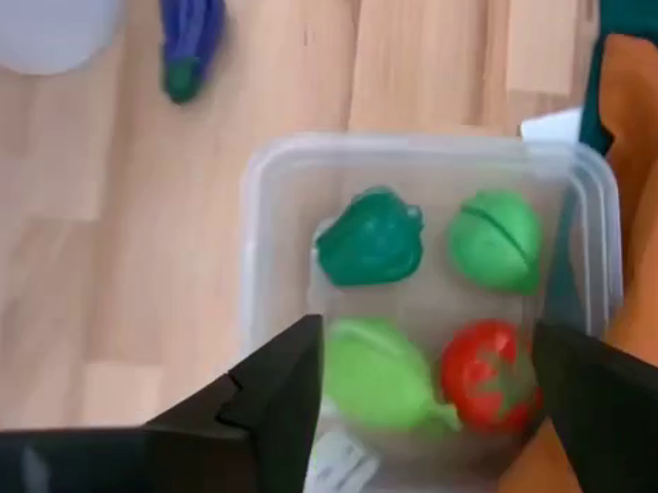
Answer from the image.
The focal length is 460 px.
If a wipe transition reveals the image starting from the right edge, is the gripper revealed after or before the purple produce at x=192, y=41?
before
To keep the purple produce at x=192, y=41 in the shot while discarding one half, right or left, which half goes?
right
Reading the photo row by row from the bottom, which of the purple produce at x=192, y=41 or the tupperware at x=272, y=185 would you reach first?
the tupperware
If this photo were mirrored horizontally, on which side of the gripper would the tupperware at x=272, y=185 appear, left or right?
right
